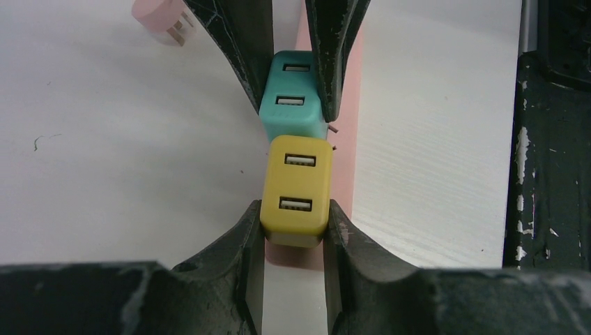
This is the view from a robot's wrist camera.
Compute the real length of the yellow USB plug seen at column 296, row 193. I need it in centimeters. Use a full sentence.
In real life, the yellow USB plug seen at column 296, row 193 is about 4.3 centimetres long.
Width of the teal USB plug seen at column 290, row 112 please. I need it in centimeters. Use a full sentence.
The real-world width of the teal USB plug seen at column 290, row 112 is close to 2.3 centimetres.
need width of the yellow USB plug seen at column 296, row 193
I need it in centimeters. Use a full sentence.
The real width of the yellow USB plug seen at column 296, row 193 is roughly 2.5 centimetres.
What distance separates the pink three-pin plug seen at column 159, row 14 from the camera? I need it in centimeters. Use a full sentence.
The pink three-pin plug seen at column 159, row 14 appears at a camera distance of 20.8 centimetres.
